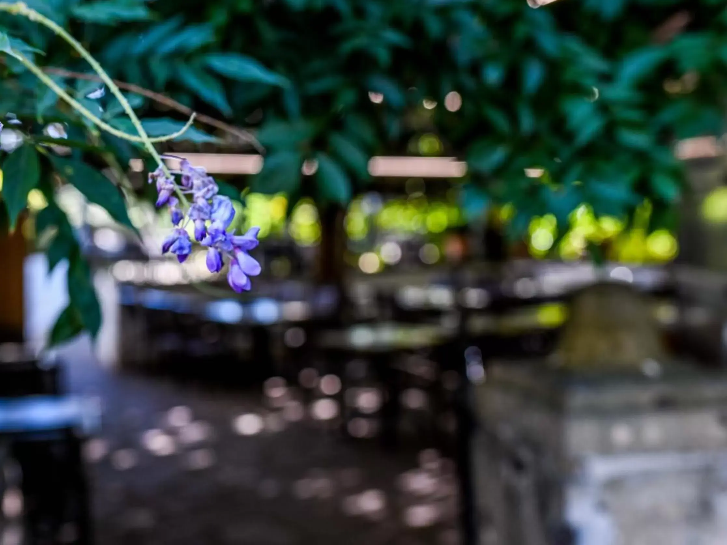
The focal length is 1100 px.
> From end to end, how long is the purple wisteria flower cluster near column 206, row 223? A rough figure will do.
10 cm
> Does the purple wisteria flower cluster near column 206, row 223 surpass 10 cm in width?
no
> Report the depth value at the purple wisteria flower cluster near column 206, row 223. A rough figure will do.
77 cm
